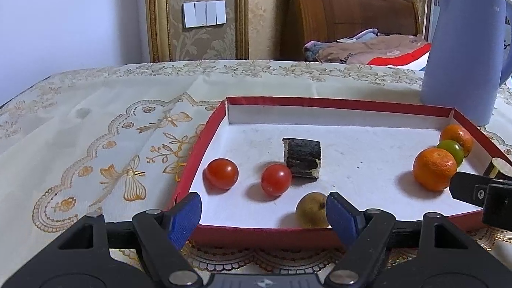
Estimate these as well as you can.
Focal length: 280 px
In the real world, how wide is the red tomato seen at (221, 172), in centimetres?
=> 2.8 cm.
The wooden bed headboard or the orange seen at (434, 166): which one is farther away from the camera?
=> The wooden bed headboard.
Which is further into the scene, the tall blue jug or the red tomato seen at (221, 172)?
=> The tall blue jug.
